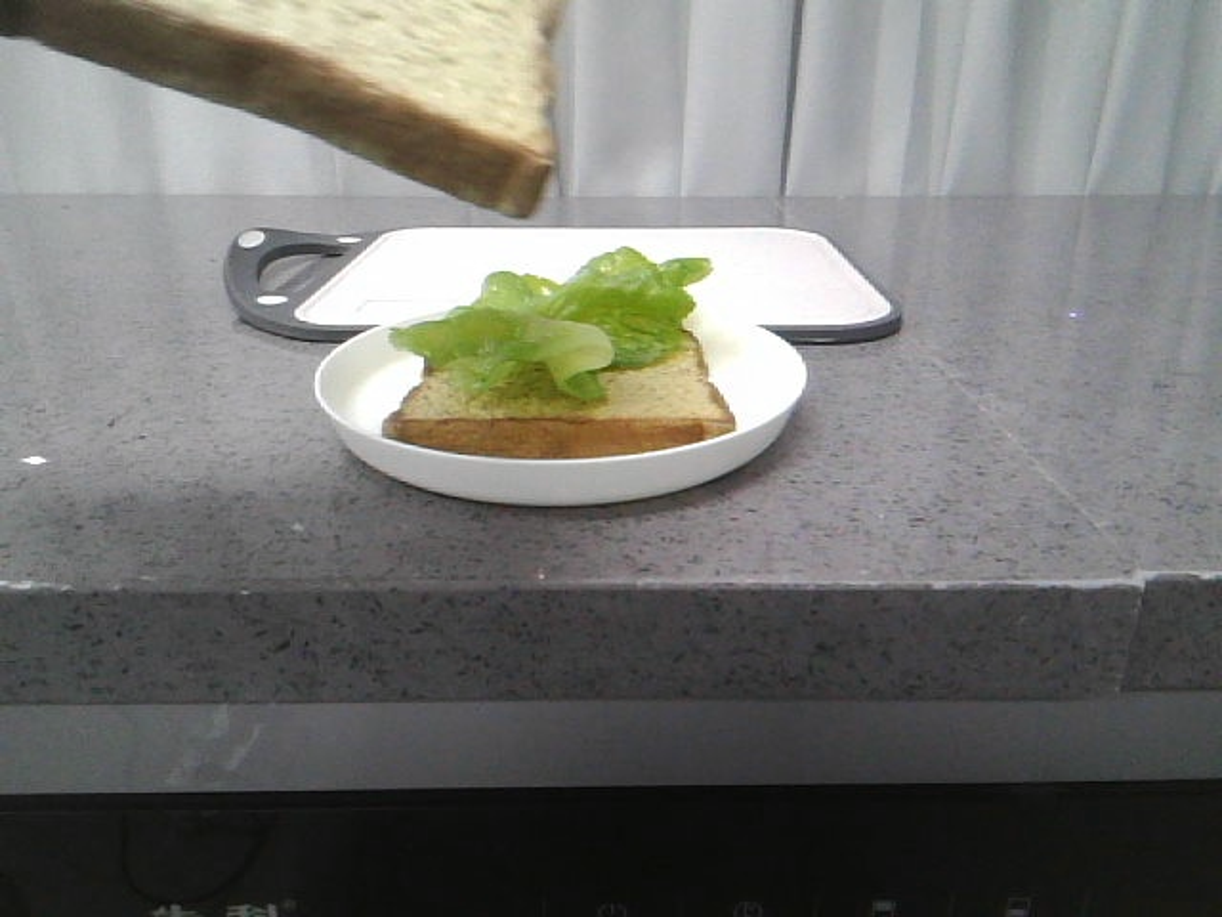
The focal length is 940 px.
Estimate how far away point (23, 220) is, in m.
0.854
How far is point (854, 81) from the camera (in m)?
0.817
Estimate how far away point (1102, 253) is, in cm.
85.5
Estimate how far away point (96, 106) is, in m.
0.820
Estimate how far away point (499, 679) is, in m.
0.270
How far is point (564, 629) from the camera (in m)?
0.263
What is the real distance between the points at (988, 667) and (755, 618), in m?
0.070
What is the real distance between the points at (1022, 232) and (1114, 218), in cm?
7.6
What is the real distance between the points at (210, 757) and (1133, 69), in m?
0.870
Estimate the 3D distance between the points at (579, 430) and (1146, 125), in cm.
75.6
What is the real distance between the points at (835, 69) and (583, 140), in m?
0.224
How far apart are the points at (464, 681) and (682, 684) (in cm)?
6.3
